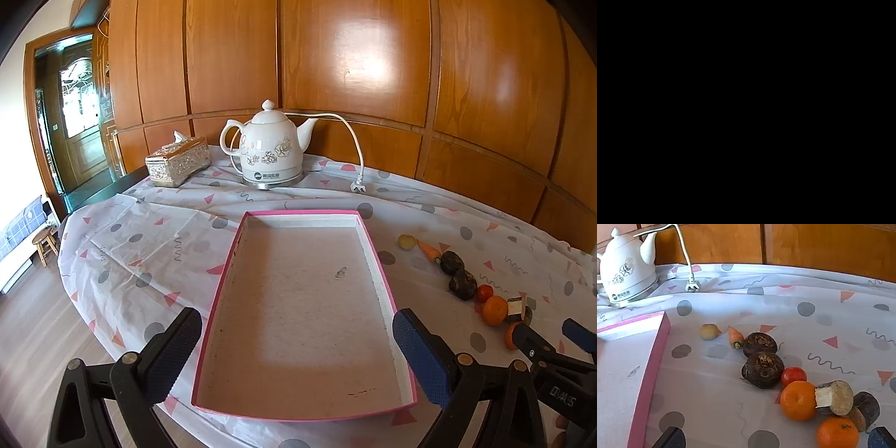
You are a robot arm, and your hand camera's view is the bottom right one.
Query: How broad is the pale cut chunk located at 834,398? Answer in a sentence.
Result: To fit around the pale cut chunk located at 834,398, the fingers should spread 0.037 m.
